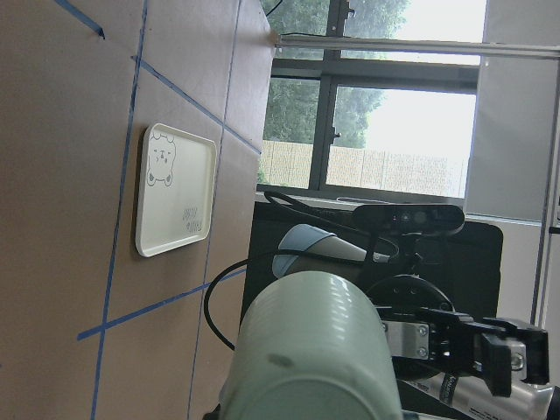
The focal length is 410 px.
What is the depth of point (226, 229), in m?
1.103
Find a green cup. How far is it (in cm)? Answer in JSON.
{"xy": [311, 351], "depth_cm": 12.2}
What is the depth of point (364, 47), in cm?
130.5
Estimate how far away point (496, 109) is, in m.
2.255
